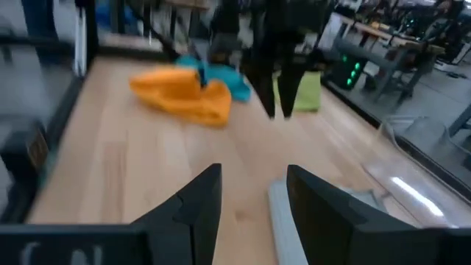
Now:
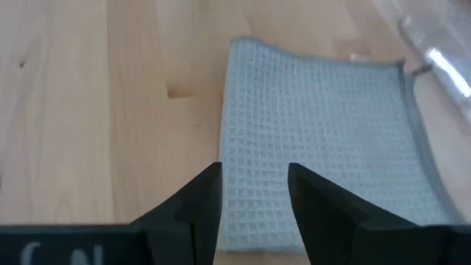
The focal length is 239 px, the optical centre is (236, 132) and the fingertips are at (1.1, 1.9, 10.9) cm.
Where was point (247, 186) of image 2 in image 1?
out of view
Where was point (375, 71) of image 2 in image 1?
[358, 195]
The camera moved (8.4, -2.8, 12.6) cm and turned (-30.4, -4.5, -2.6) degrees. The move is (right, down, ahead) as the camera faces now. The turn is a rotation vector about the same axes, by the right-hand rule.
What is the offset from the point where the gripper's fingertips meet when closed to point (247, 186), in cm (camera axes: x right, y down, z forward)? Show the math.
In image 1: out of view, so can't triangulate
Estimated depth ≈ 18.0 cm
Right of the camera = (x - centre x) · depth / focal length = (247 - 236) · 18.0 / 239 = 0.8 cm
Down from the camera = (y - centre y) · depth / focal length = (186 - 132) · 18.0 / 239 = 4.1 cm
From the fingertips = (right, down, depth) - fingertips = (0.8, 4.1, 18.0) - (1.1, 1.9, 10.9) = (-0.3, 2.2, 7.1) cm
Between the fingers? no
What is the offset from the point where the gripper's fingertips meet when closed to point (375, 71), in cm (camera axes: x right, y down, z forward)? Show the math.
In image 1: (358, 195)
Lens distortion: small
With the camera's turn undone = (358, 195) rotated by (30.4, 4.5, 2.6) degrees = (382, 71)
Parallax in x = 382 - 375 = 7 px, too small to triangulate
Estimated depth ≈ 24.7 cm
Right of the camera ≈ 14.6 cm
Down from the camera ≈ -6.4 cm
From the fingertips = (right, down, depth) - fingertips = (14.6, -6.4, 24.7) - (1.1, 1.9, 10.9) = (13.5, -8.3, 13.8) cm
Between the fingers? no
